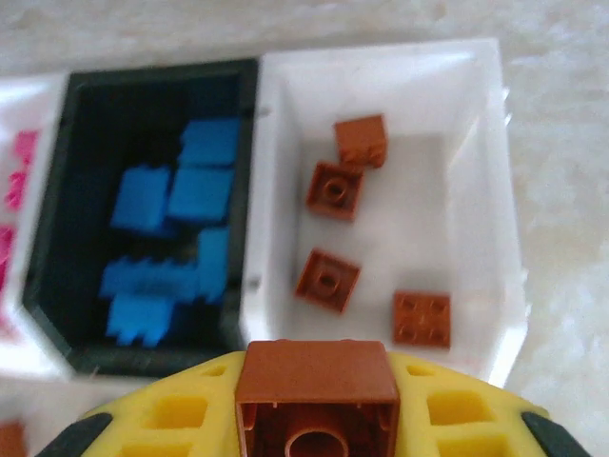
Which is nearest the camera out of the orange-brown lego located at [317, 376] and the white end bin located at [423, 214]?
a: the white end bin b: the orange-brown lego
b

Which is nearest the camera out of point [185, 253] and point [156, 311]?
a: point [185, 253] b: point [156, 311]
b

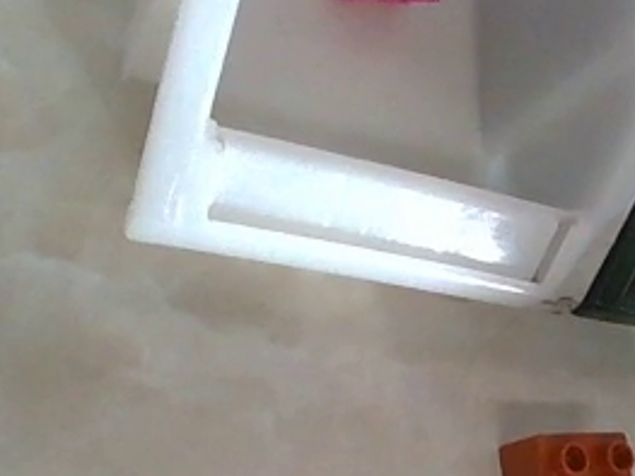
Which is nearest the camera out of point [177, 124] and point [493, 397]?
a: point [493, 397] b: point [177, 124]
b

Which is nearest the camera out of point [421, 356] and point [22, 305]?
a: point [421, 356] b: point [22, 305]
b

